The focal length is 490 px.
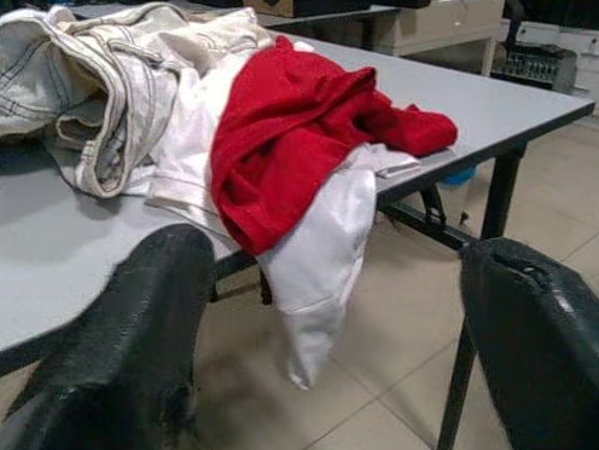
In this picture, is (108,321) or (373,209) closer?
(108,321)

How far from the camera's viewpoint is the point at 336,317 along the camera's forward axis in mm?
365

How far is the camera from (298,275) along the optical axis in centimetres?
34.5

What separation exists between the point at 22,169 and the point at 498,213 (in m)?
0.592

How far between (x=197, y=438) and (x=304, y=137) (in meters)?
0.872

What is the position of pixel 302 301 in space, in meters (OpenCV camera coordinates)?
(0.002, 0.054, 0.349)

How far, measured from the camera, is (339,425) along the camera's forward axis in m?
1.080

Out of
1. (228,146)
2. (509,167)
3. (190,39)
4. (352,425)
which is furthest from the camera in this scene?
(352,425)

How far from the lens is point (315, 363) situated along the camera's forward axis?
0.377 metres

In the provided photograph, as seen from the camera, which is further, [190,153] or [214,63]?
[214,63]

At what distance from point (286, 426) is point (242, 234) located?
86.4cm

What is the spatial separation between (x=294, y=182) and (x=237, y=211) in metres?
0.050

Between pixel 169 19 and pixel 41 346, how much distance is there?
0.355m

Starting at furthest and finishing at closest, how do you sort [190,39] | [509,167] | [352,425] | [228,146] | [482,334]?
[352,425]
[509,167]
[190,39]
[228,146]
[482,334]

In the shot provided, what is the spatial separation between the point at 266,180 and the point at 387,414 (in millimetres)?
911

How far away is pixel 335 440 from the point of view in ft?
3.434

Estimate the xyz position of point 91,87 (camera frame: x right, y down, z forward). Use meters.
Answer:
(-0.166, -0.109, 0.391)

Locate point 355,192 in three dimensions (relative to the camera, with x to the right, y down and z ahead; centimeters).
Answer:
(4.2, -2.4, 37.7)

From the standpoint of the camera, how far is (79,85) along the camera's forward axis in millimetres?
384

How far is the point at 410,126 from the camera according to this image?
1.496 feet

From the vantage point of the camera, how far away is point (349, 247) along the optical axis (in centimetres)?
35.8

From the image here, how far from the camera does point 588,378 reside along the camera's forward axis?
6.3 cm

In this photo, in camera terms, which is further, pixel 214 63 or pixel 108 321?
pixel 214 63
